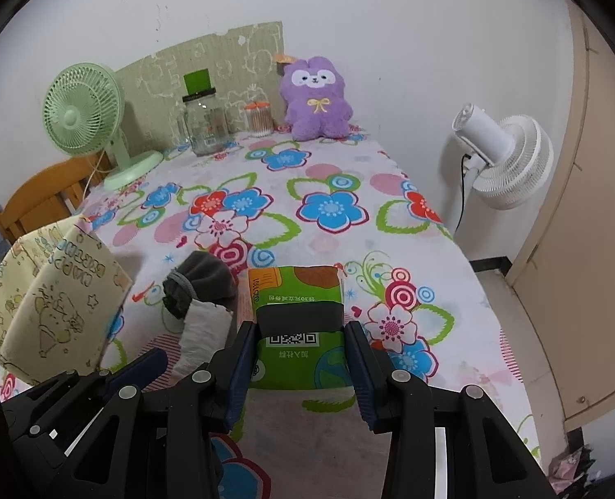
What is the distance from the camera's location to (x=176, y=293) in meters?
0.17

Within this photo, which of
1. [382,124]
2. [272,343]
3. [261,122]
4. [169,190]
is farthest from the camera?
[382,124]

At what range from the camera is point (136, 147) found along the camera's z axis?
0.55 metres

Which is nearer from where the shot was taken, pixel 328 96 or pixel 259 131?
pixel 328 96

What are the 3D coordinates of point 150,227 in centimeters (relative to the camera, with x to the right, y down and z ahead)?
(-21.6, -3.3, 29.9)

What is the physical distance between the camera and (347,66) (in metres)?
0.49

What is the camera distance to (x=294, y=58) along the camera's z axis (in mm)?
461

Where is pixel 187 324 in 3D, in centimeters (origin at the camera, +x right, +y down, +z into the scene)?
(-8.1, 5.0, 15.1)

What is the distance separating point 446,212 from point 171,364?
0.91 m

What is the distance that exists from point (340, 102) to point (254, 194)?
29.1 centimetres

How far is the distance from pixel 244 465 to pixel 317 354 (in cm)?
9.5

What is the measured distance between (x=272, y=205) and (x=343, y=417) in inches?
9.53

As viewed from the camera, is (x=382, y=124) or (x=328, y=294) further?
(x=382, y=124)

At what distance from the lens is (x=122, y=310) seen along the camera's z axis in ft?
0.65

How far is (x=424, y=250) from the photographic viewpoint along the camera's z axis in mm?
228

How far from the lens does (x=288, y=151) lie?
1.416 feet

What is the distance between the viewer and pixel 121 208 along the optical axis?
36.2 cm
